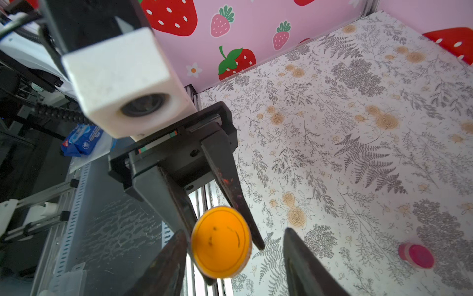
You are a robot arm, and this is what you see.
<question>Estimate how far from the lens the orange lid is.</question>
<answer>8.4 cm</answer>
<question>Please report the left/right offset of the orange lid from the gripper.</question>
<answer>left: 0.7 cm</answer>
